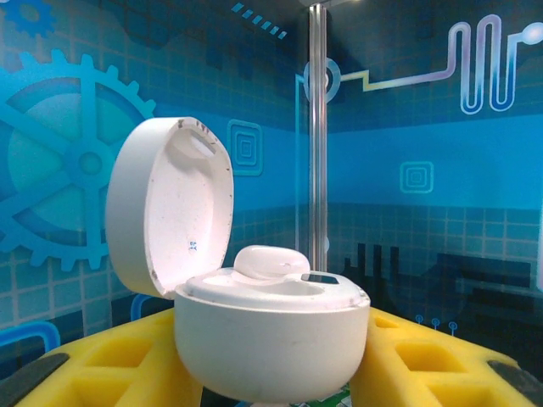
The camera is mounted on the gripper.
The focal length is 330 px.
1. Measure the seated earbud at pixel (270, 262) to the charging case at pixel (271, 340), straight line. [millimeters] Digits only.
34
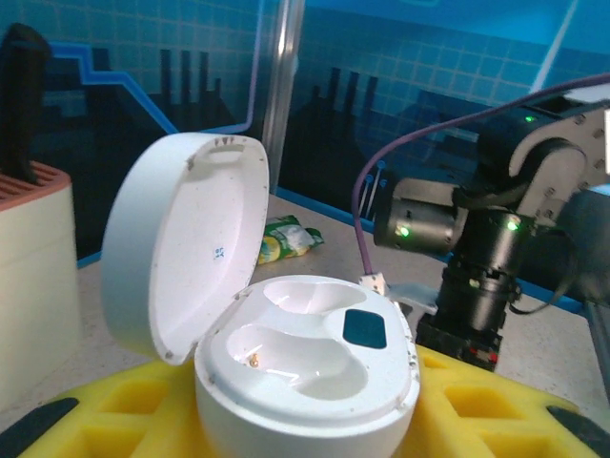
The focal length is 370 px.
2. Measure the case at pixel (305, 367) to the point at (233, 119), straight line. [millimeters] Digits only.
775
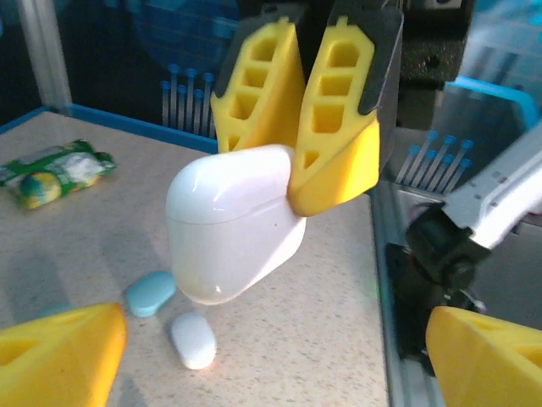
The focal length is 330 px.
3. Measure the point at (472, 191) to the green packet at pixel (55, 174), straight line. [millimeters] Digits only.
576
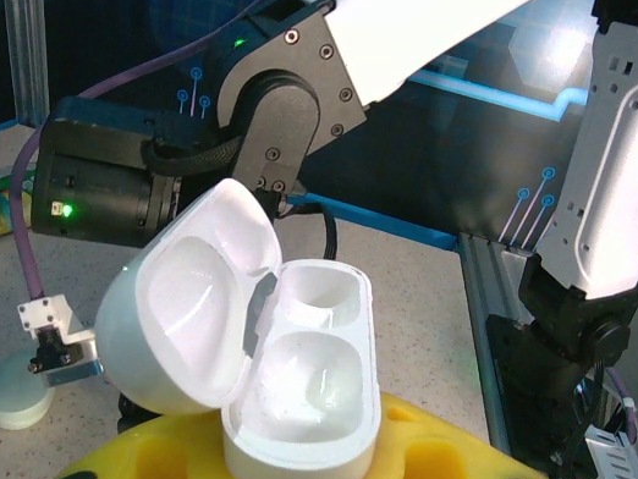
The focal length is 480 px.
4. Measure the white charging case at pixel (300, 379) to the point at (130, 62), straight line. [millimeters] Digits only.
769
